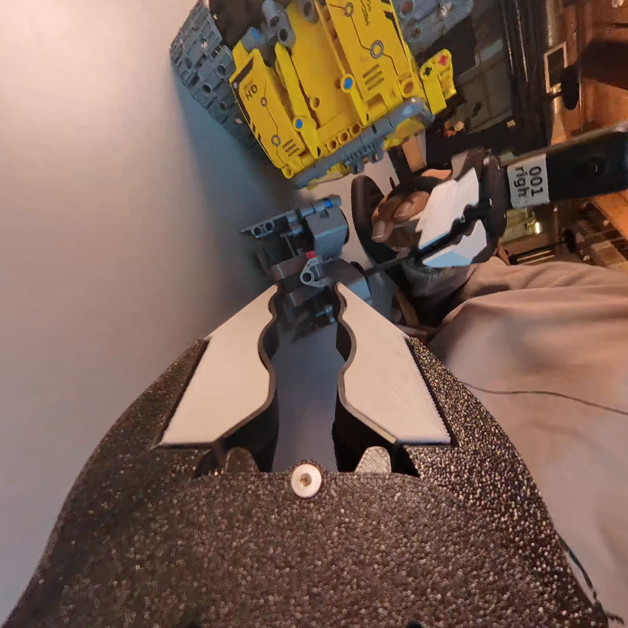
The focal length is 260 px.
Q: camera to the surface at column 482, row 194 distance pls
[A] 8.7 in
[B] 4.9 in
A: A
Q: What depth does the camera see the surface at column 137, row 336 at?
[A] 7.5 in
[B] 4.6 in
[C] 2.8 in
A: B
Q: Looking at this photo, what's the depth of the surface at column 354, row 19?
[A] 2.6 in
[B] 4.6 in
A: B
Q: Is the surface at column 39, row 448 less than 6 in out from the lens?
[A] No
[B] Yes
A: B
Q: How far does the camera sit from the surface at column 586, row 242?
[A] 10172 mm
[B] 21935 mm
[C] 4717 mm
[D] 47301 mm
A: C
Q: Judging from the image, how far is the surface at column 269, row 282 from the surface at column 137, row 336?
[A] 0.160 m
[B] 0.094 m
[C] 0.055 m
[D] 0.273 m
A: B
